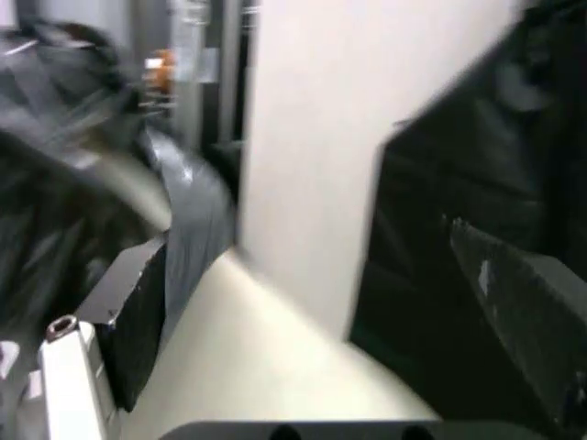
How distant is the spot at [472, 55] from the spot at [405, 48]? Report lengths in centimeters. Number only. 8.9
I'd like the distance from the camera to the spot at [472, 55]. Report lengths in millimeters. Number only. 322
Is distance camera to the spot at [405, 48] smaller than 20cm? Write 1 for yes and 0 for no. 0
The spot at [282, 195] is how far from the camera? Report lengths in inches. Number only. 25.7
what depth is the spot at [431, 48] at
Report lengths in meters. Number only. 0.360
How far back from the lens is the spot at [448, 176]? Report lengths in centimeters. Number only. 31.5
